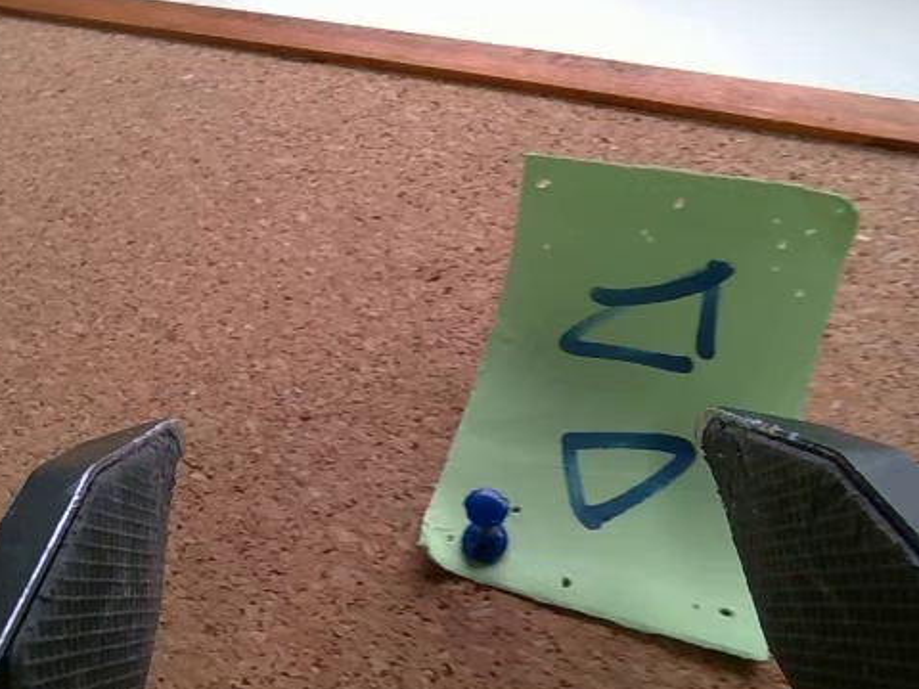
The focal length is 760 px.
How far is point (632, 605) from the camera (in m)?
0.111
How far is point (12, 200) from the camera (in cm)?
19.2
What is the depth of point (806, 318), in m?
0.122
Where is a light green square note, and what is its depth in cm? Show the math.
Position in the image: (646, 393)
Endpoints: (589, 615), (681, 173)
Apparent size = √((681 − 589)² + (615 − 173)²) = 451 px
True size ≈ 7.2 cm
Depth = focal length × true size ÷ apparent size = 760 × 7.2 ÷ 451 = 12.1 cm
